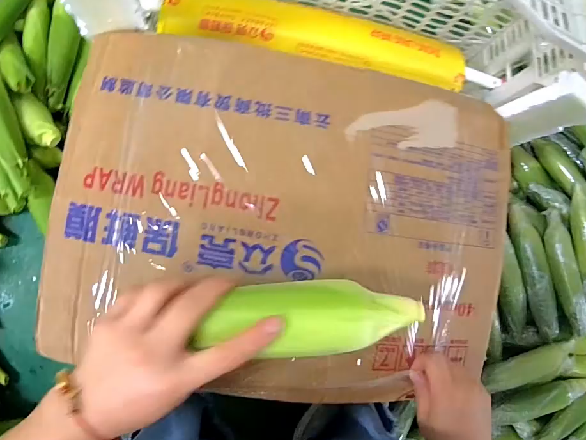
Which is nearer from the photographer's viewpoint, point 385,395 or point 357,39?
point 385,395

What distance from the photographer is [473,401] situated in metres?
0.312

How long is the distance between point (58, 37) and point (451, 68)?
2.078 ft

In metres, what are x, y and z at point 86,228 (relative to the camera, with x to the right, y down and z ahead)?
(-0.188, 0.010, 0.327)

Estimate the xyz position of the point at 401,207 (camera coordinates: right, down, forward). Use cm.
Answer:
(11.1, -1.2, 39.4)

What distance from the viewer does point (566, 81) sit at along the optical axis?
0.318 meters

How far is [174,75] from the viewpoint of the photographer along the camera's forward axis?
361mm

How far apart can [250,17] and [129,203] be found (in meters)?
0.277

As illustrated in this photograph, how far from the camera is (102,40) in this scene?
0.350m

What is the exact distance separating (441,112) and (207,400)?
0.402 m

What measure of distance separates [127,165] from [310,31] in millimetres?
281

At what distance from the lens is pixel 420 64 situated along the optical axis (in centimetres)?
47.6

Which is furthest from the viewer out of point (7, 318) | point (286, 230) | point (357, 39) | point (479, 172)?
point (7, 318)

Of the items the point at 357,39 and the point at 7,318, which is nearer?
the point at 357,39

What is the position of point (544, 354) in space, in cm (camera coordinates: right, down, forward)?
(44.6, 24.4, 56.6)

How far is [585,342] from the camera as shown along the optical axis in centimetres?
57.6

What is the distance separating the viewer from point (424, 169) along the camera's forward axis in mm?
401

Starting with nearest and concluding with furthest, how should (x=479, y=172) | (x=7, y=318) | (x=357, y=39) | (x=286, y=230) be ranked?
(x=286, y=230) < (x=479, y=172) < (x=357, y=39) < (x=7, y=318)

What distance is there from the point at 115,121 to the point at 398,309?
0.989 feet

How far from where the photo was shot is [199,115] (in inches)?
14.33

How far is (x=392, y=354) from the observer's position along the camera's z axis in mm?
381

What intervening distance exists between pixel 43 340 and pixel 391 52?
0.523 meters
